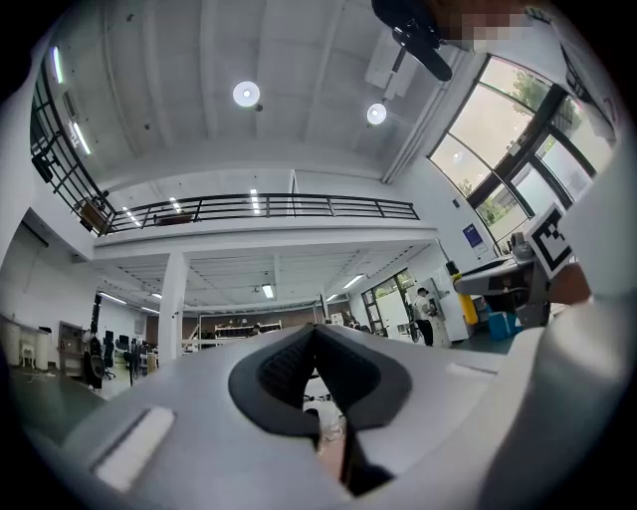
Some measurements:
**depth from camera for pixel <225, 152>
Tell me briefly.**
Depth: 3.32 metres.

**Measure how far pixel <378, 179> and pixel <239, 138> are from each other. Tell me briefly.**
4.66 metres or so.

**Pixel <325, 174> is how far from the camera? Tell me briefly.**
Around 3.97 metres.

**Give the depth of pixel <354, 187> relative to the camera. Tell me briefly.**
3.96 metres.

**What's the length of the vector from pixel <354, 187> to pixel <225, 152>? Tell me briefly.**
I get 3.73 metres.

